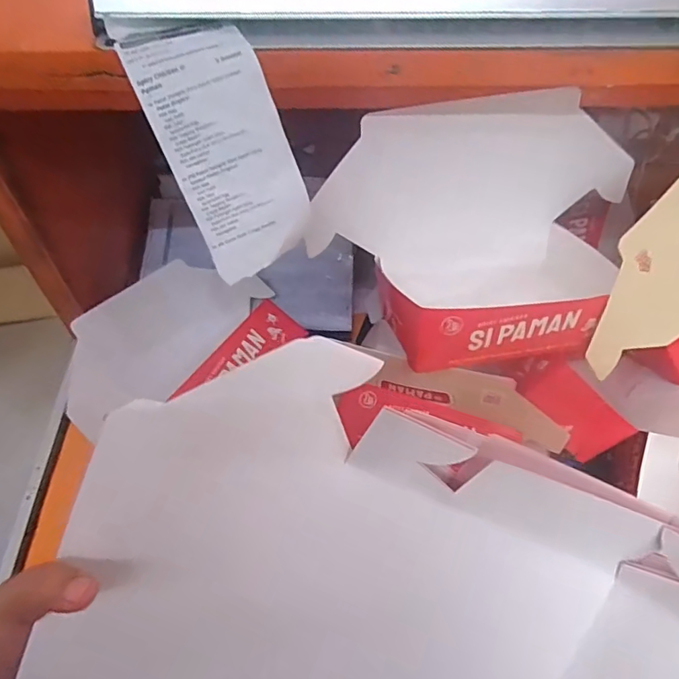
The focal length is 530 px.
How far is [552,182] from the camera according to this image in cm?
47.0

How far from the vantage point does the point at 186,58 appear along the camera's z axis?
1.104ft

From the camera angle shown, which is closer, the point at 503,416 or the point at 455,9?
the point at 455,9

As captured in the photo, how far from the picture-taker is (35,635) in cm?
26.6

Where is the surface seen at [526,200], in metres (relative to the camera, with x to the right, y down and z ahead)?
(0.171, -0.127, 0.482)

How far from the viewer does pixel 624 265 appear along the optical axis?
39.5cm

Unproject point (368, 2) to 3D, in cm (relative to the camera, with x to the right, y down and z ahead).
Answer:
(2.0, -23.2, 36.2)

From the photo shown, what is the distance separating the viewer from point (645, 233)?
390mm

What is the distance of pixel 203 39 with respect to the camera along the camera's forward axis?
13.62 inches

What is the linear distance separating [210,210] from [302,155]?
471mm

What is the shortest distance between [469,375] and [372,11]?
28.8 cm

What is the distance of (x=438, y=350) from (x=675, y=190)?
208mm

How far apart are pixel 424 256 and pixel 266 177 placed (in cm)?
20.2

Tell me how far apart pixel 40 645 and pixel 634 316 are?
452 mm

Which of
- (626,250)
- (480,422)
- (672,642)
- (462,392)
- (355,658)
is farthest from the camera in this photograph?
(480,422)

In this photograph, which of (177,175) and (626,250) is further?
(626,250)

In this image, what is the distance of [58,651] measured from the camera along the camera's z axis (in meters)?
0.273

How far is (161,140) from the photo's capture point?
0.340 metres

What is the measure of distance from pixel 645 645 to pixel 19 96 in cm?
53.8

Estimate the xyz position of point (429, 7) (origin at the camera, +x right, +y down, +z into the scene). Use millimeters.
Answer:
(62, -229, 363)

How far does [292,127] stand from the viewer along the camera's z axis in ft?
2.461

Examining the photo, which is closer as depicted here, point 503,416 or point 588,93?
point 588,93

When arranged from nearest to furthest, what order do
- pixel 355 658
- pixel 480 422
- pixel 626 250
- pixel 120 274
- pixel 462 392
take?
1. pixel 355 658
2. pixel 626 250
3. pixel 462 392
4. pixel 480 422
5. pixel 120 274
